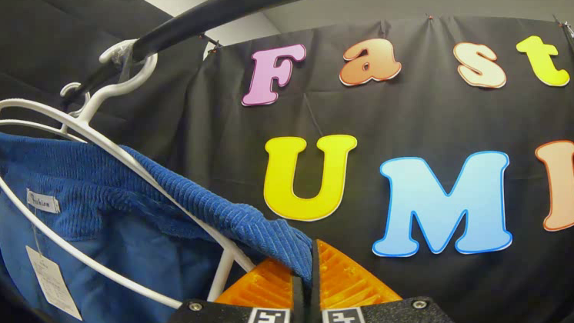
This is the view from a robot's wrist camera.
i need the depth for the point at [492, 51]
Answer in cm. Somewhere near 56.9 centimeters.
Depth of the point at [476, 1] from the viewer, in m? Estimated at 1.312 meters.
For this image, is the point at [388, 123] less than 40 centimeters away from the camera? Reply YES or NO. NO
